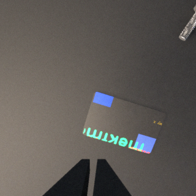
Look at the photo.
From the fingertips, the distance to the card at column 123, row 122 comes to 7.5 cm.
